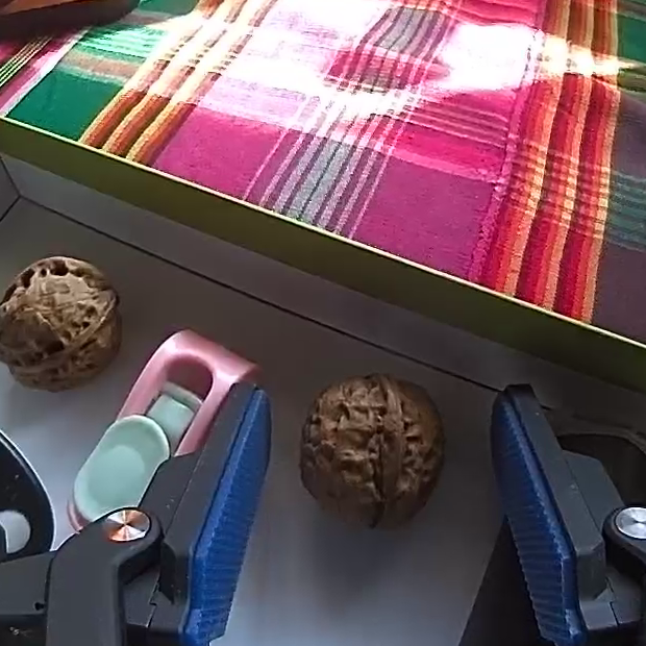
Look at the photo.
On screen, relative to the walnut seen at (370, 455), is the plaid cloth seen at (463, 84) up or down? Return JSON. -> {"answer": "up"}
Is the measured width of the walnut above 10 millimetres? Return JSON. -> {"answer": true}
Looking at the plaid cloth seen at (463, 84), would the walnut have to come closer to the camera or go farther from it to end up there? Return JSON. -> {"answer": "farther"}
